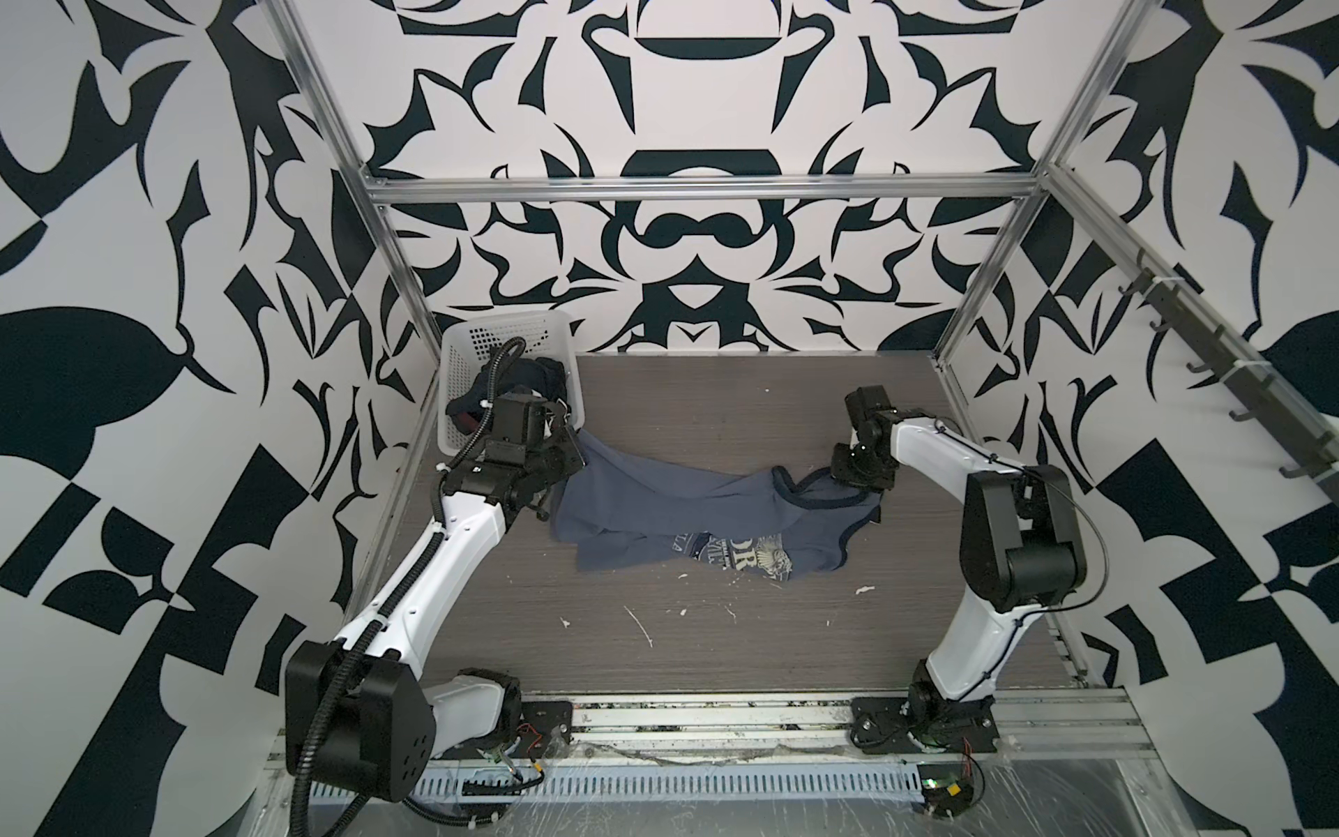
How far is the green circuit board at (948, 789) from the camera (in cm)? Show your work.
Opposite edges: (921, 793), (976, 785)
Physical span ≈ 7.7 cm
Span in pixels = √((976 − 921)² + (793 − 785)²) = 56 px
Focal length ≈ 530 px
Depth = focal length × physical span ÷ span in pixels = 530 × 7.7 ÷ 56 = 72.9 cm
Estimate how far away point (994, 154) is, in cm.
94.2
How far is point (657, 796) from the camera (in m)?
0.704
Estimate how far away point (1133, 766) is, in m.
0.726
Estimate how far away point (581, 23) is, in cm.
77.3
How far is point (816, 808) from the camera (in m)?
0.695
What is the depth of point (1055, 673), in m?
0.816
